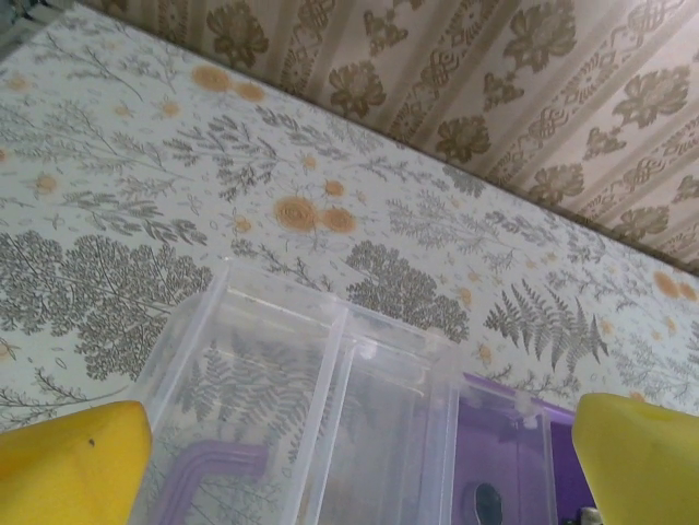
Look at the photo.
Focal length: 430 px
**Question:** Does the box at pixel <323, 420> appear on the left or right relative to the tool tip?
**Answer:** Should be left.

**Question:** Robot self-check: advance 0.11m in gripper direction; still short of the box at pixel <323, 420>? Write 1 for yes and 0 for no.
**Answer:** 0

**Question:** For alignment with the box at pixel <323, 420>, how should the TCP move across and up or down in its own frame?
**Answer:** Move the gripper 0.015m to the left and 0.072m down.

